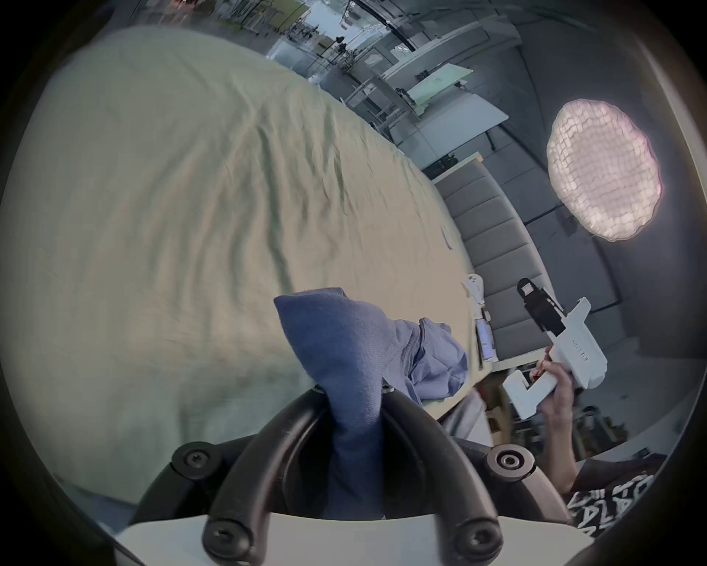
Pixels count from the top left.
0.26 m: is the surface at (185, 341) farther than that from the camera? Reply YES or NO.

NO.

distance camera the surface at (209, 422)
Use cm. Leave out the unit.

11.6

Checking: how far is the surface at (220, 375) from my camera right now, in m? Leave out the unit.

0.140

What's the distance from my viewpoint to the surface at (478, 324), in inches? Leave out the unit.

28.3

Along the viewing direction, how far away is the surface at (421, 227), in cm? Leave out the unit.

63.3

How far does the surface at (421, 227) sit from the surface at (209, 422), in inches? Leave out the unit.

26.8

